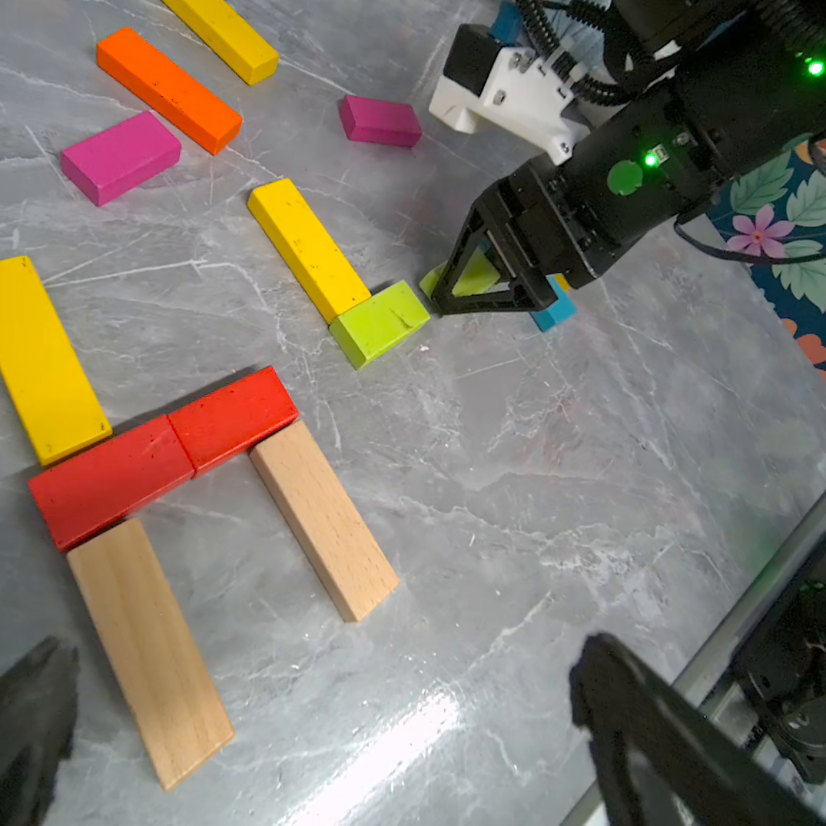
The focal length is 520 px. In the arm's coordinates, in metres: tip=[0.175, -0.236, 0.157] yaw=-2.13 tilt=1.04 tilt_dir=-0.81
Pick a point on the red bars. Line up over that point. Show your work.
Red bars: at (165, 456)
Spot straight below the gripper: (207, 671)
Offset right in the image ≈ -0.028 m
Offset up in the image ≈ 0.079 m
Image right, in the arm's axes = (cos(yaw), sin(yaw)) = (cos(-2.13), sin(-2.13)) = (-0.531, -0.848)
Image up, in the arm's axes = (-sin(yaw), cos(yaw)) = (0.848, -0.531)
Move = offset right * image right + offset up * image up = -0.028 * (-0.531, -0.848) + 0.079 * (0.848, -0.531) = (0.082, -0.018) m
Goal = tip + move = (0.175, -0.236) + (0.082, -0.018) = (0.257, -0.254) m
Length of the move = sqrt(0.082^2 + (-0.018)^2) = 0.084 m
Lined up to begin with (within 0.02 m)? 0.084 >= 0.02, so no
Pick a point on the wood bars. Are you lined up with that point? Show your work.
Wood bars: at (150, 645)
Spot straight below the gripper: (207, 671)
Offset right in the image ≈ -0.023 m
Offset up in the image ≈ 0.008 m
Image right, in the arm's axes = (cos(yaw), sin(yaw)) = (cos(-2.13), sin(-2.13)) = (-0.531, -0.848)
Image up, in the arm's axes = (-sin(yaw), cos(yaw)) = (0.848, -0.531)
Move = offset right * image right + offset up * image up = -0.023 * (-0.531, -0.848) + 0.008 * (0.848, -0.531) = (0.019, 0.015) m
Goal = tip + move = (0.175, -0.236) + (0.019, 0.015) = (0.194, -0.221) m
Length of the move = sqrt(0.019^2 + 0.015^2) = 0.024 m
Lined up (within 0.02 m)? 0.024 >= 0.02, so no
